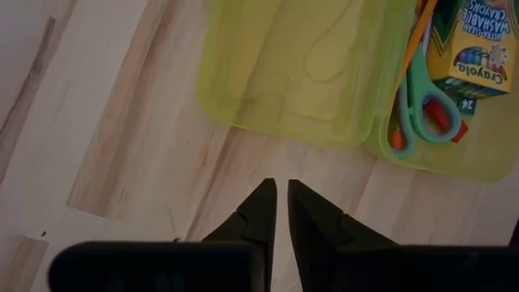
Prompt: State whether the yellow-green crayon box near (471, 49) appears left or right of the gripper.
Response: right

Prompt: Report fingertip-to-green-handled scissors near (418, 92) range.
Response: 18.3 cm

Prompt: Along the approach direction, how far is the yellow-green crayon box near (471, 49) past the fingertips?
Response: 14.5 cm

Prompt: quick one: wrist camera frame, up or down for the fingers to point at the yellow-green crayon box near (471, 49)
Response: up

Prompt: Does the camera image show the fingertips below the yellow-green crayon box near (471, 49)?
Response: yes

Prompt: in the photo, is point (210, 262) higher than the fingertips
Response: no

